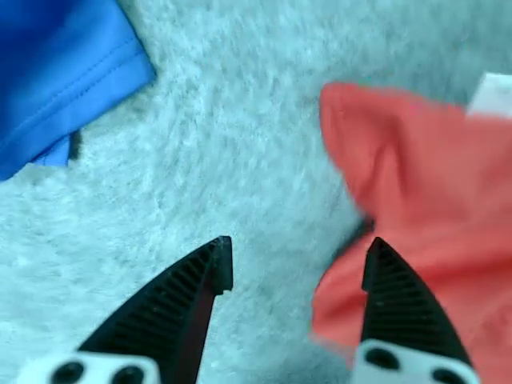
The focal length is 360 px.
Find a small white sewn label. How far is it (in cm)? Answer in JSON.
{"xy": [491, 100], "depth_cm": 17.9}
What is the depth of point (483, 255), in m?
0.218
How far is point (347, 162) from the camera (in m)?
0.195
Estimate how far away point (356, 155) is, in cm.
19.4
